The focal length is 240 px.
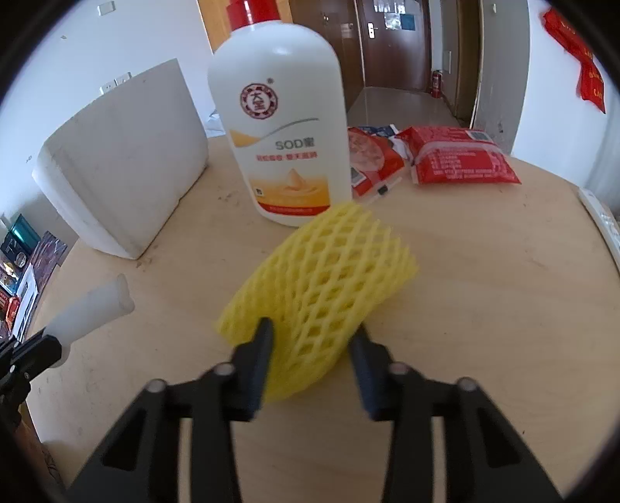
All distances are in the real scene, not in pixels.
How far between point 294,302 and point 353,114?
2564 millimetres

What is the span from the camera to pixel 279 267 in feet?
0.370

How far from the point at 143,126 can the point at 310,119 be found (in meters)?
0.182

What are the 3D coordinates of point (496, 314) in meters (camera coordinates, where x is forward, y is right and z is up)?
(0.116, 0.120, -0.033)

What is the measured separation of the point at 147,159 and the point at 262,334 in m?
0.213

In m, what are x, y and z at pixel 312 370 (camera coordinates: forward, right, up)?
(0.098, 0.001, -0.048)

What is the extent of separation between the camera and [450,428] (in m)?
0.057

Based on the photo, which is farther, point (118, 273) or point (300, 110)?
point (118, 273)

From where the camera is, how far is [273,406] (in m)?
0.111

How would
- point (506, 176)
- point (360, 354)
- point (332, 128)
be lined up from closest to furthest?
1. point (360, 354)
2. point (332, 128)
3. point (506, 176)

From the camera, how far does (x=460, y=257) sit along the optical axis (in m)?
0.145

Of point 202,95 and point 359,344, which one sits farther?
point 202,95

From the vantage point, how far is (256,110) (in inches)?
4.15

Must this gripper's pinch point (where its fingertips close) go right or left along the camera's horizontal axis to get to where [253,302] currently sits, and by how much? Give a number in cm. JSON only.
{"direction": "left", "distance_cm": 2.9}

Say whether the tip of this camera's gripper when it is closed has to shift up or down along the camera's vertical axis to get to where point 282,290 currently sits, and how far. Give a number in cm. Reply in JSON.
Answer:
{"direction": "up", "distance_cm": 2.4}

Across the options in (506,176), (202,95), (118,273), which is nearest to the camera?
(506,176)

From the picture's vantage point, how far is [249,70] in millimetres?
86

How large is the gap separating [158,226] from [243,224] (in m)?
0.107

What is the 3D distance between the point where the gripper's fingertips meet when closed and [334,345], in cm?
3.4

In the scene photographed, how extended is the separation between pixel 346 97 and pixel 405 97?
108.6 centimetres

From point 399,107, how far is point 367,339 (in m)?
2.947

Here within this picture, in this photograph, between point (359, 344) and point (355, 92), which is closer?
point (359, 344)

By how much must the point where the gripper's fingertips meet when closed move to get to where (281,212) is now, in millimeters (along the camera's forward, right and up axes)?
(41, -23, 74)

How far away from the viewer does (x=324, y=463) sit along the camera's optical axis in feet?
0.290

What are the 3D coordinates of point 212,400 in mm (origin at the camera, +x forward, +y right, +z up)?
(61, -31, -43)

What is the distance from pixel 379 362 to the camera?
8.4cm

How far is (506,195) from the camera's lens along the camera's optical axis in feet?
0.568
